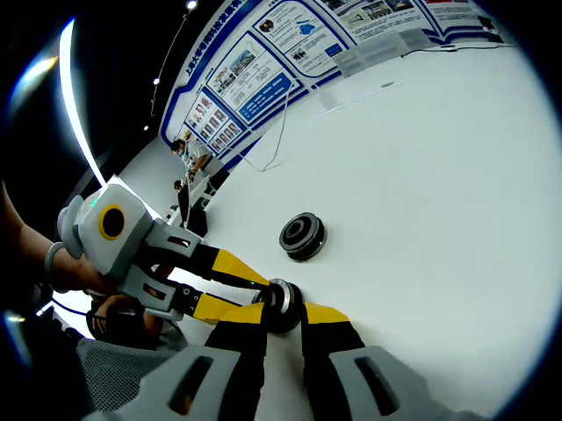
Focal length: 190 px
**Question:** Distance of the point at (x=223, y=83) from the lens?
**Answer:** 2.11 metres from the camera.

**Question:** Is the point at (x=249, y=97) less than 1 metre away from where the picture was taken? Write 1 for yes and 0 for no.
**Answer:** 0

**Question:** what depth is the point at (x=268, y=126) at
**Answer:** About 2.59 metres from the camera.

**Question:** Which of the two, the point at (x=162, y=125) or the point at (x=241, y=59), is further from the camera?
**Answer:** The point at (x=162, y=125) is the more distant one.

